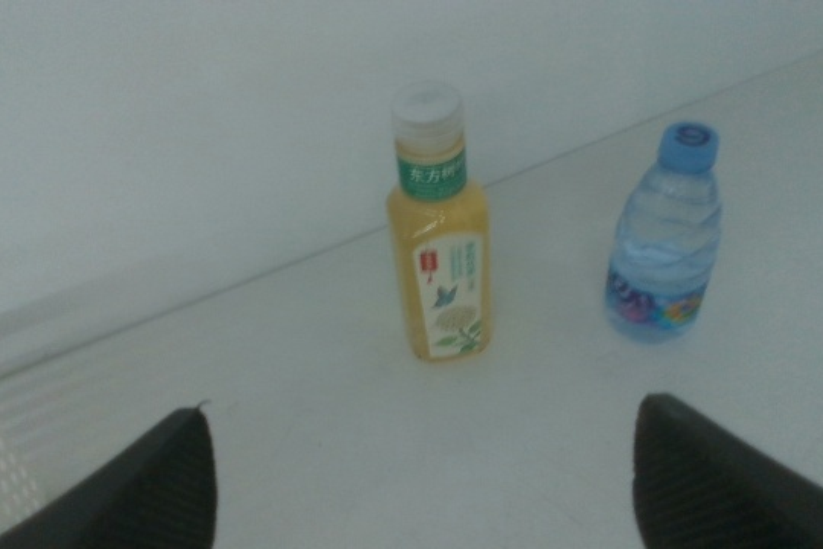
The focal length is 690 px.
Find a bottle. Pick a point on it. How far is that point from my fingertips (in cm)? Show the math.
Where the fingertips would meet: pixel (431, 444), depth ≈ 11.9 cm
Bottle: pixel (438, 200), depth ≈ 40.0 cm
Ahead = object depth - fingertip depth = 40.0 - 11.9 = 28.1 cm
Right of the fingertips ≈ 1.3 cm
Down from the fingertips ≈ -7.4 cm
Total distance = √(ahead² + right² + down²) = √(28.1² + 1.3² + (-7.4)²) = 29.1 cm
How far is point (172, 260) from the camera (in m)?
0.54
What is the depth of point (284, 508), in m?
0.44
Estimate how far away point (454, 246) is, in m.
0.41
